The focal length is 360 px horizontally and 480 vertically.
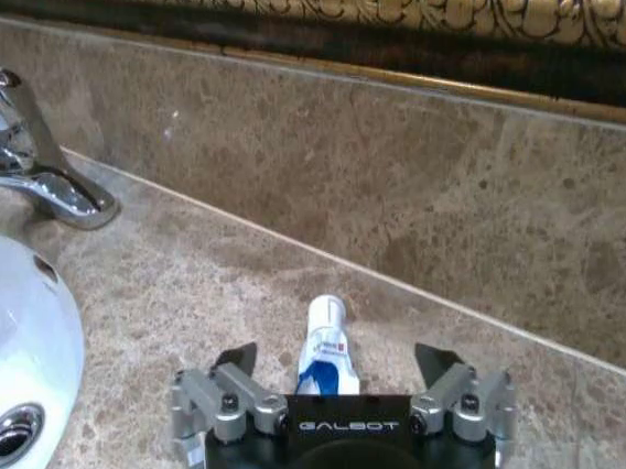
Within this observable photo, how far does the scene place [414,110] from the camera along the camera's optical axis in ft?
0.79

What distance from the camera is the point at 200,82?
32.8 cm

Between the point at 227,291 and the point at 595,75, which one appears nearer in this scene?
the point at 595,75

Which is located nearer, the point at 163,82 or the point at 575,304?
the point at 575,304

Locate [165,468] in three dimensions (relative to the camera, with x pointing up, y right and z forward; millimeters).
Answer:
(-105, -88, 213)

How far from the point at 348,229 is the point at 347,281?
33 millimetres

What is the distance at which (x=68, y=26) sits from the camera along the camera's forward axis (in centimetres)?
39.3

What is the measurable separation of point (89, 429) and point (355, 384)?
0.17 metres

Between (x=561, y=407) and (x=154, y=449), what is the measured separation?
256mm

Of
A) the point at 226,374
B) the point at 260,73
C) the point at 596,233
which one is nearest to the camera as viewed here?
the point at 226,374

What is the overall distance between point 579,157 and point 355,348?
0.17 metres

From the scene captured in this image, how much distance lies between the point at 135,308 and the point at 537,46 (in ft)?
1.03

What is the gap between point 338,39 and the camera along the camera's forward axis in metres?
0.24

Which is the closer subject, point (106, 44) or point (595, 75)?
point (595, 75)

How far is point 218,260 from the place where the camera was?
1.096 feet

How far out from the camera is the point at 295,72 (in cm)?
27.5

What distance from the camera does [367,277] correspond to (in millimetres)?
306

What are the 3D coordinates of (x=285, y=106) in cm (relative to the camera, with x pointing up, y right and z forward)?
(7.7, -2.2, 29.0)

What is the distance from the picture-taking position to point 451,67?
220 millimetres

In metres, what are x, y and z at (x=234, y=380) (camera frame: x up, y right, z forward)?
(-0.045, -0.032, 0.147)

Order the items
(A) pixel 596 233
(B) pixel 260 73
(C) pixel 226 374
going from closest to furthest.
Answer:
(C) pixel 226 374, (A) pixel 596 233, (B) pixel 260 73

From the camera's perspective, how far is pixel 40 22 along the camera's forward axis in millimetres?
418

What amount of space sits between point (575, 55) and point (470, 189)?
0.08 meters
